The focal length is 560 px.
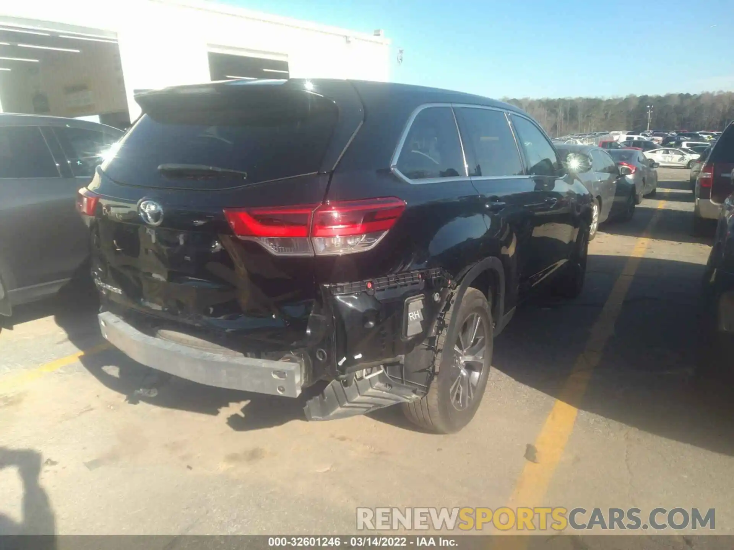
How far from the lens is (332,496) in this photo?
108 inches

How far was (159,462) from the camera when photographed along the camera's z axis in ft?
9.88

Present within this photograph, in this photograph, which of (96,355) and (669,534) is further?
(96,355)

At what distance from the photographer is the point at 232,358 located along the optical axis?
100 inches

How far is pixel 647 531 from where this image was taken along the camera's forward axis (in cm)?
251

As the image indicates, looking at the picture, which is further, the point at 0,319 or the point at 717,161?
the point at 717,161

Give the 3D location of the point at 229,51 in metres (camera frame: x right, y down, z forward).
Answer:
(-3.26, -5.32, 13.24)

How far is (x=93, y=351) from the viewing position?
443 cm

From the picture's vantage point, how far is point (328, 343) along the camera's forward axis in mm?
2387

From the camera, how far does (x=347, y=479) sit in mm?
2873

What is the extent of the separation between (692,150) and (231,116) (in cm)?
3295

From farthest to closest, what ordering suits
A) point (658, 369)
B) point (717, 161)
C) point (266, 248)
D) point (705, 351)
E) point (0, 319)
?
point (717, 161) > point (0, 319) > point (658, 369) > point (705, 351) > point (266, 248)

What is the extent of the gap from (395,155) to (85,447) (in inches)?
93.3

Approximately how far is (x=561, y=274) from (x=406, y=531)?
3321mm

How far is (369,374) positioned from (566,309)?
352cm

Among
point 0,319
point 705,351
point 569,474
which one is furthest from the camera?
point 0,319

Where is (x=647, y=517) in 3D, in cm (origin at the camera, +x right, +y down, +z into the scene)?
(130, 113, 259)

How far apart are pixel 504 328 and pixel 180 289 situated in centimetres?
294

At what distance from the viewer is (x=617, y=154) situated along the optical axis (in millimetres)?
12406

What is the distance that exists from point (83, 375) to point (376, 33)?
16.0 metres

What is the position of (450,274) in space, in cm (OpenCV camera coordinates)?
(42, 0, 280)

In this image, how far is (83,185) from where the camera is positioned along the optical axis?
15.2 ft

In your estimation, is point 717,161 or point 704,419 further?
point 717,161
